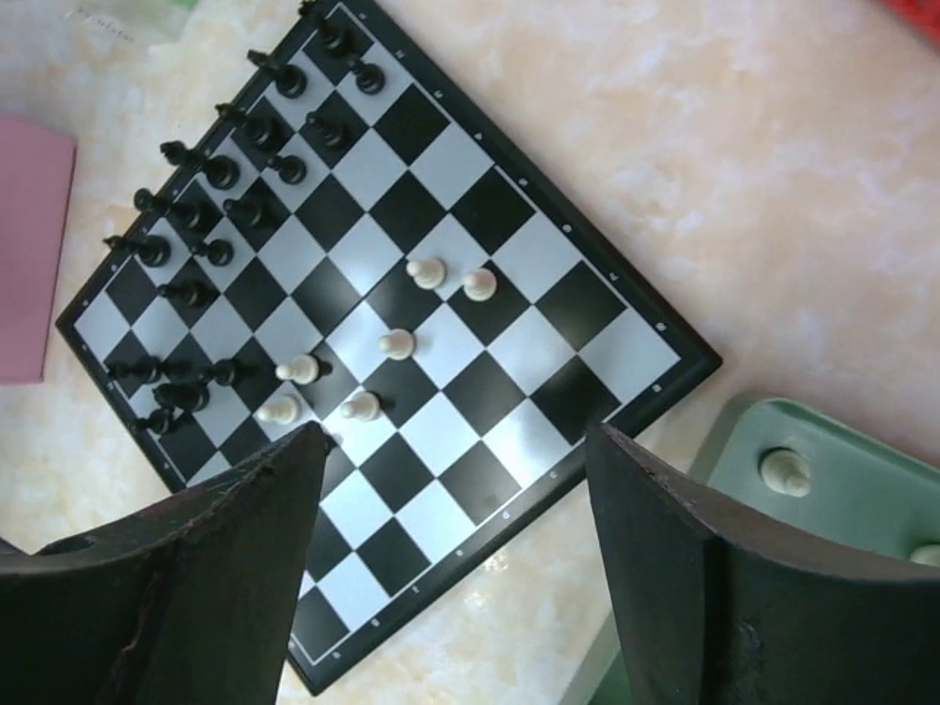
Input: Would advancing the gripper 30 mm along its pointing direction leave the fingertips short of the point level with the board at (472, 448)? True or false?
Output: True.
Input: Is the claw currently positioned left of the pale pawn at (301, 370)? True or false?
Output: False.
Input: The pale pawn at (301, 370) is fixed in place; which horizontal direction should the board at (472, 448) be shifted to reach it?
Output: Left.
